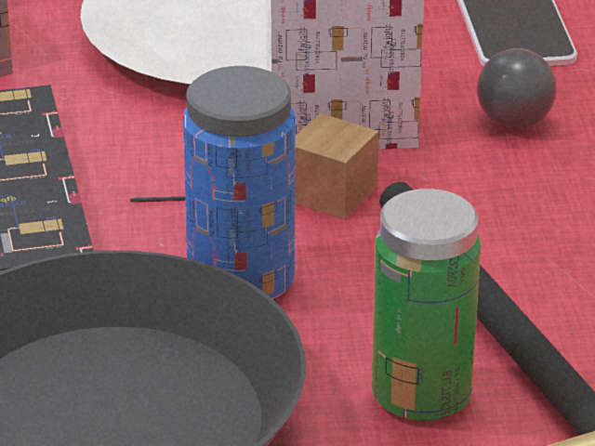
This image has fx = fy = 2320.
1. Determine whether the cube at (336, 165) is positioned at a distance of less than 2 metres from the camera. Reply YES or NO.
YES.
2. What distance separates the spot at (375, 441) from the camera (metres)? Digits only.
1.40
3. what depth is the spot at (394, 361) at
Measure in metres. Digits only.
1.39
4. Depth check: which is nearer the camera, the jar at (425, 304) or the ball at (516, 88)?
jar
